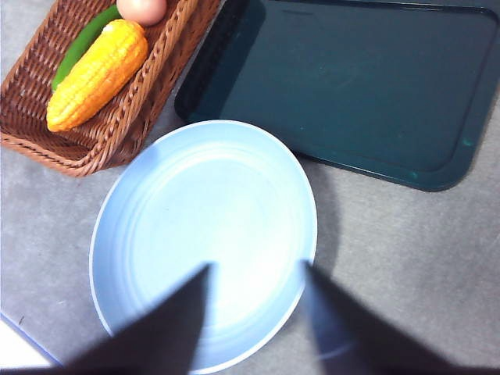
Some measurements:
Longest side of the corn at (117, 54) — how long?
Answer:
5.4 inches
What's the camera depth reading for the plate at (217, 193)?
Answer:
12.1 inches
